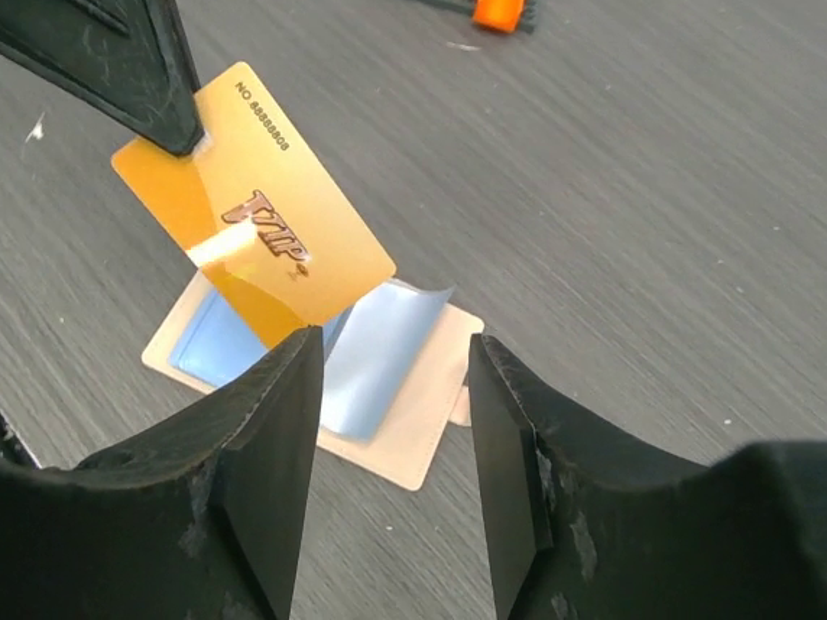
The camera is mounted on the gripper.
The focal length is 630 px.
### How wide is the orange-yellow credit card where the fingers would close on it?
The orange-yellow credit card: about 5 cm.

### Estimate the camera's range to the orange-yellow credit card.
About 20 cm from the camera.

